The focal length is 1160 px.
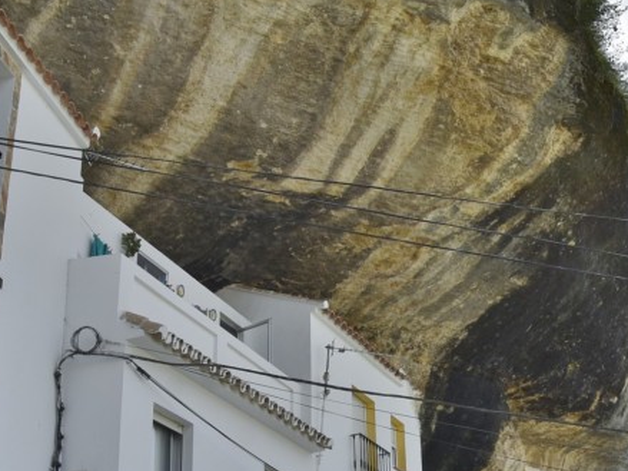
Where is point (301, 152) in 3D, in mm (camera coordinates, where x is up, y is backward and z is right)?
(1193, -17045, -167)

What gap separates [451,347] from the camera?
22381 mm

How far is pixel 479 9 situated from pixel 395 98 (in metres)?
1.75

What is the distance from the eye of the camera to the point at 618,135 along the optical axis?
2054cm

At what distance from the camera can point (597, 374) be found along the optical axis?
25598 millimetres

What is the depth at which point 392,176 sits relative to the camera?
1797 centimetres

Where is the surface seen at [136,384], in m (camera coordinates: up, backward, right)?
(-1.65, -13.00, -1.94)

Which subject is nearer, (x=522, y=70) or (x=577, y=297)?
(x=522, y=70)

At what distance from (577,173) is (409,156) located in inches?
147

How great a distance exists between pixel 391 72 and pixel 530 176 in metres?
3.76

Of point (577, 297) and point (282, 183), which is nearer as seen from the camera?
point (282, 183)

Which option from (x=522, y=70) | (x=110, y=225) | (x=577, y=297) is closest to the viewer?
(x=110, y=225)

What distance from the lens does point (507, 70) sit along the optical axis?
17.6 metres

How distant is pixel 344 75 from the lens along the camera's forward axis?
54.1ft

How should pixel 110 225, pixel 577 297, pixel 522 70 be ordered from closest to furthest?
pixel 110 225
pixel 522 70
pixel 577 297

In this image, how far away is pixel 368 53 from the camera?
53.8 ft

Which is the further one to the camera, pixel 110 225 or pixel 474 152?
pixel 474 152

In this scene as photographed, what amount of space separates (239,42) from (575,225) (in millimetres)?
8037

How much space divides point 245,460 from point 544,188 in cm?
765

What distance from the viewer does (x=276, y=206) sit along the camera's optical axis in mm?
17902

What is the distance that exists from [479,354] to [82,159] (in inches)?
426

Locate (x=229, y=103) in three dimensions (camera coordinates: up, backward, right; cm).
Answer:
(178, -1619, -112)

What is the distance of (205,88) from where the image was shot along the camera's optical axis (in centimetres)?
1595
